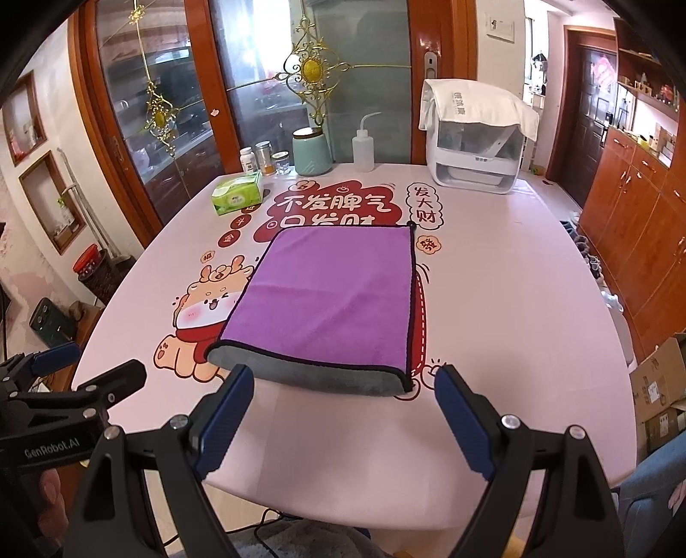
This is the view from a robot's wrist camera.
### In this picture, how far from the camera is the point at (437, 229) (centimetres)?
51.8 centimetres

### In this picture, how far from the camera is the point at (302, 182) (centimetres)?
71.7 centimetres

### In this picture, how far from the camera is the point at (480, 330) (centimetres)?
35.9 centimetres

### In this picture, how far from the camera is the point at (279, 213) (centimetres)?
61.0 centimetres

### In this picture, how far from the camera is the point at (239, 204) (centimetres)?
63.9 centimetres

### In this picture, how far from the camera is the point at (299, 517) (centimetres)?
23.6 centimetres

